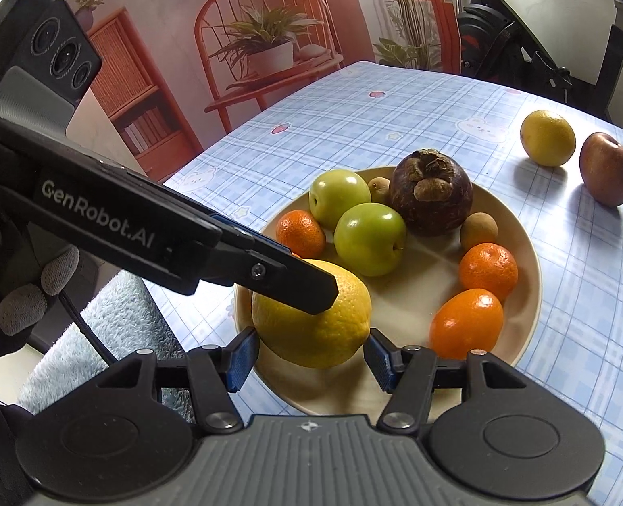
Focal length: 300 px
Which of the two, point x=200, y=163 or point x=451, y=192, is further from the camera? point x=200, y=163
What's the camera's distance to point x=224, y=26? 25.5 inches
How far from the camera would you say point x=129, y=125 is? 29.0 inches
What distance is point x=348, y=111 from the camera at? 15.3 inches
